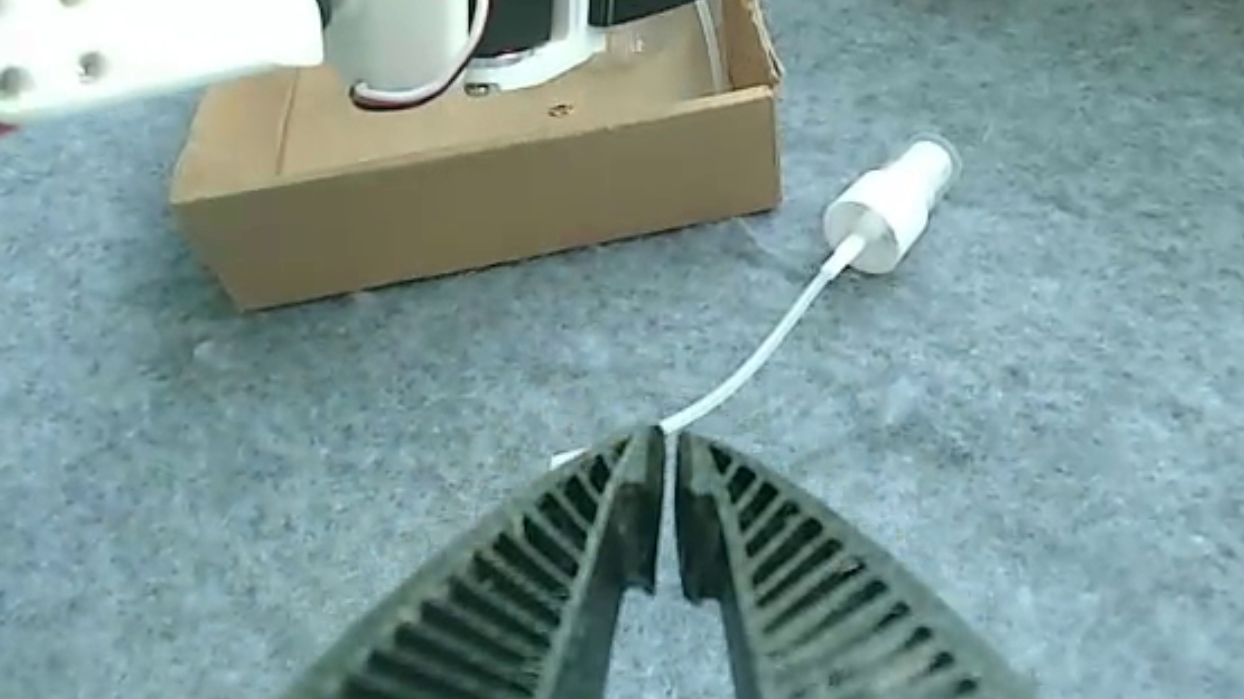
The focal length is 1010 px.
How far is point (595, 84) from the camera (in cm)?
33.8
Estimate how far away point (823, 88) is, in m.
0.328
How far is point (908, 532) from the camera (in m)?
0.211
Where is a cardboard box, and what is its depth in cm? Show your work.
Position in the image: (305, 198)
Endpoints: (172, 208), (773, 95)
Apparent size = √((773 − 172)² + (208 − 95)²) = 612 px
Real size ≈ 14.7 cm
Distance from the camera = focal length × real size ÷ apparent size = 1010 × 14.7 ÷ 612 = 24.3 cm
